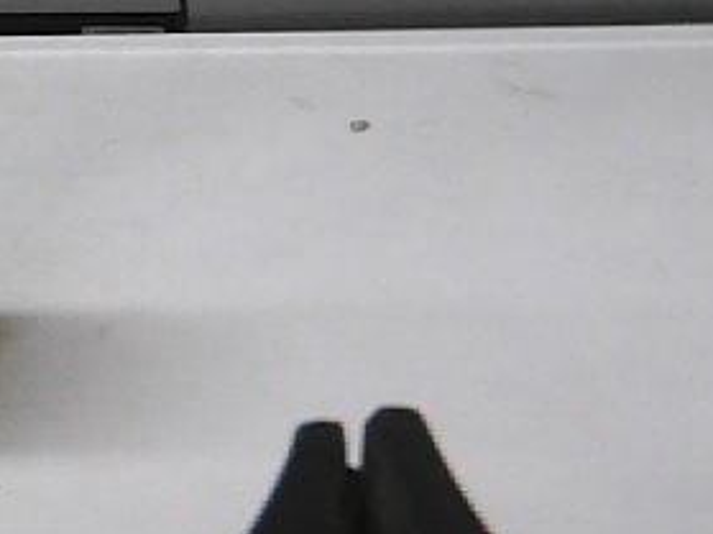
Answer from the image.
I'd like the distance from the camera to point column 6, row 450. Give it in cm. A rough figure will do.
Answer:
36 cm
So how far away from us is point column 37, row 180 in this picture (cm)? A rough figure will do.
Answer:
48 cm
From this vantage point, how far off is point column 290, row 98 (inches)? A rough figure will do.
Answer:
21 in
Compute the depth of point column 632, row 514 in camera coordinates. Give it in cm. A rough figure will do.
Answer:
33 cm
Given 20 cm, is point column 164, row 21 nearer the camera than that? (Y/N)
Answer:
N
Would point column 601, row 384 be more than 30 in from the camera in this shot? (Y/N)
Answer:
N
